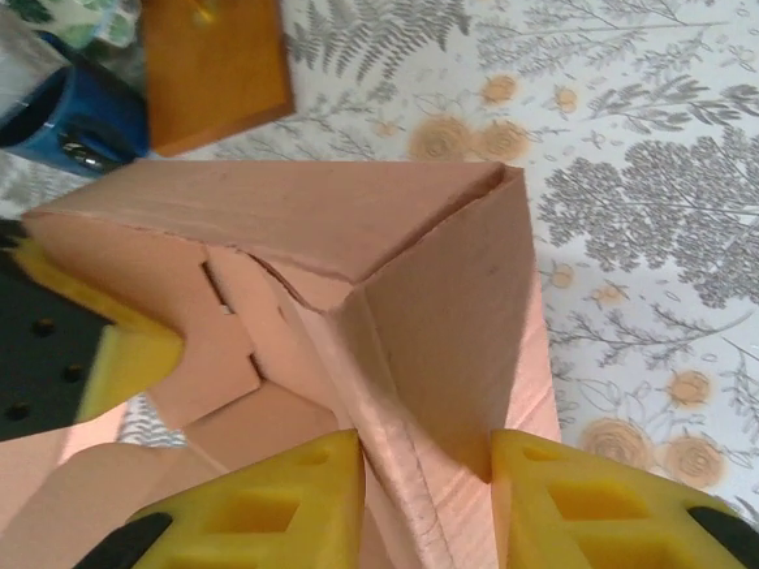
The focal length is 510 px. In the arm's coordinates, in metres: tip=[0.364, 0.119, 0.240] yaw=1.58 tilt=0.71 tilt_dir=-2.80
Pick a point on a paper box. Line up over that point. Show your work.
Paper box: at (369, 288)
Going straight down, the gripper lands at: (426, 455)
Error right in the image ≈ 0.002 m
Error up in the image ≈ 0.025 m
Image right, in the arm's axes = (cos(yaw), sin(yaw)) = (cos(1.58), sin(1.58)) = (-0.009, 1.000)
Image up, in the arm's axes = (-sin(yaw), cos(yaw)) = (-1.000, -0.009)
Move = error right × image right + error up × image up = 0.002 × (-0.009, 1.000) + 0.025 × (-1.000, -0.009) = (-0.025, 0.002) m
Target = tip + move = (0.364, 0.119) + (-0.025, 0.002) = (0.339, 0.121) m
Distance to move = √((-0.025)² + 0.002²) = 0.025 m
Lined up to begin with (within 0.02 m)? 0.025 ≥ 0.02, so no
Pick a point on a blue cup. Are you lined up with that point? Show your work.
Blue cup: at (82, 124)
Going straight down, the gripper lands at: (426, 455)
Error right in the image ≈ -0.282 m
Error up in the image ≈ 0.189 m
Image right, in the arm's axes = (cos(yaw), sin(yaw)) = (cos(1.58), sin(1.58)) = (-0.009, 1.000)
Image up, in the arm's axes = (-sin(yaw), cos(yaw)) = (-1.000, -0.009)
Move = error right × image right + error up × image up = -0.282 × (-0.009, 1.000) + 0.189 × (-1.000, -0.009) = (-0.186, -0.284) m
Target = tip + move = (0.364, 0.119) + (-0.186, -0.284) = (0.178, -0.165) m
Distance to move = √((-0.186)² + (-0.284)²) = 0.339 m
Lined up (within 0.02 m)? 0.339 ≥ 0.02, so no
